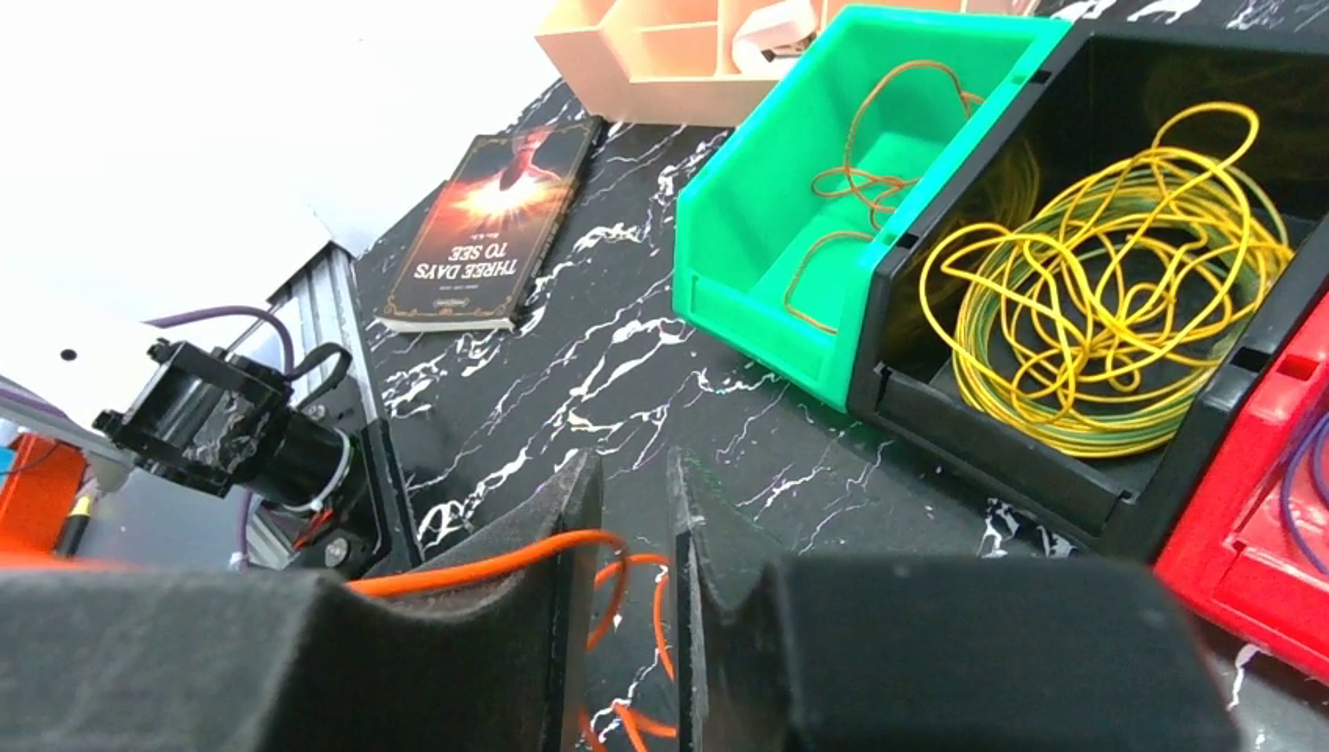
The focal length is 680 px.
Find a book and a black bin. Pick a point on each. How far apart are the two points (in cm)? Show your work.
Book: at (491, 220), depth: about 56.6 cm
Black bin: at (1127, 71), depth: about 26.7 cm
Offset in the image plane: about 32.9 cm
Depth offset = 56.6 - 26.7 = 29.9 cm
Distance = sqrt(offset in the image plane^2 + depth offset^2) = sqrt(32.9^2 + 29.9^2) = 44.5 cm
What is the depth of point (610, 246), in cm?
48.6
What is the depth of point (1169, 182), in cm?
27.7
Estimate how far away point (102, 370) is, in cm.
36.3
